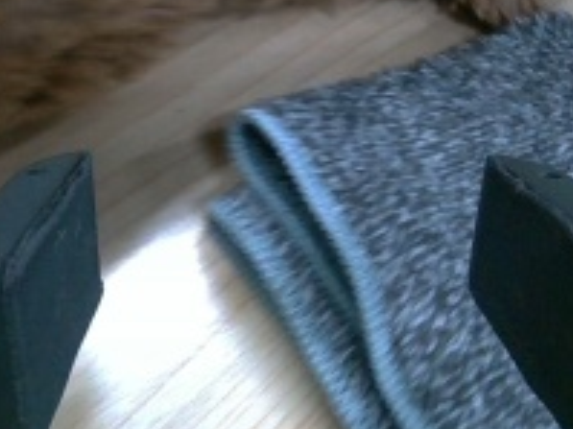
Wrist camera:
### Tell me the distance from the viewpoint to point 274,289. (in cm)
13.1cm

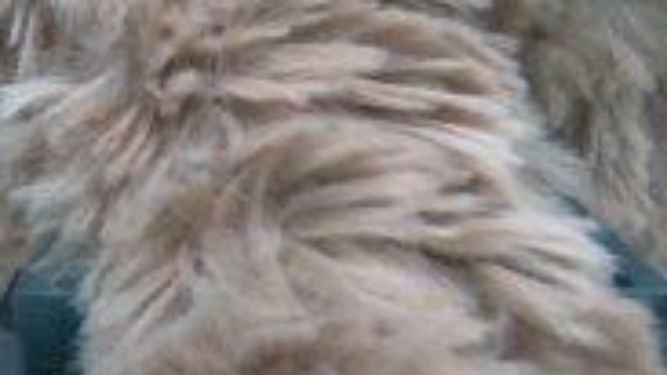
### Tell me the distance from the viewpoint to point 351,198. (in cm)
7.1cm

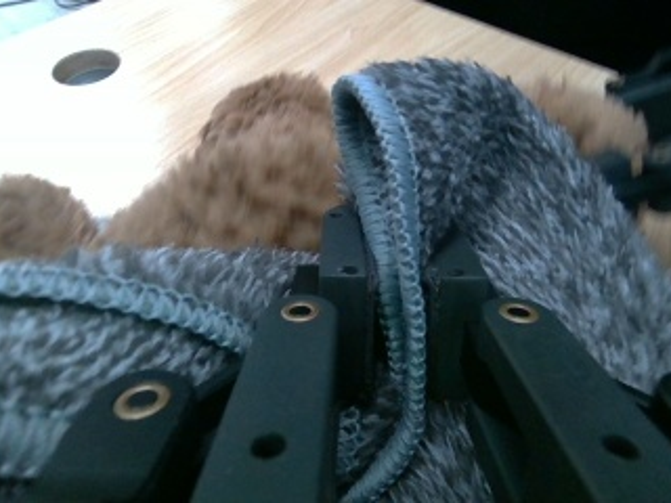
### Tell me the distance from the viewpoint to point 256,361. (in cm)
6.7cm

